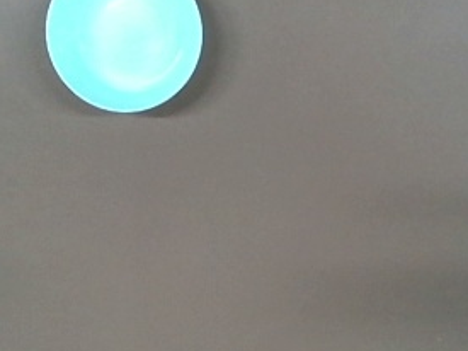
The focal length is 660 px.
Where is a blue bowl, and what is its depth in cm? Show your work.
Pixel: (123, 17)
Edges: (46, 32), (201, 32)
Apparent size = 201 - 46 = 155 px
Real size ≈ 12.0 cm
Depth = focal length * real size / apparent size = 660 * 12.0 / 155 = 51.1 cm
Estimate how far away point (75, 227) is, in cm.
57.8
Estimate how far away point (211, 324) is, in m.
0.594
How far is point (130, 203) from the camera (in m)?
0.572
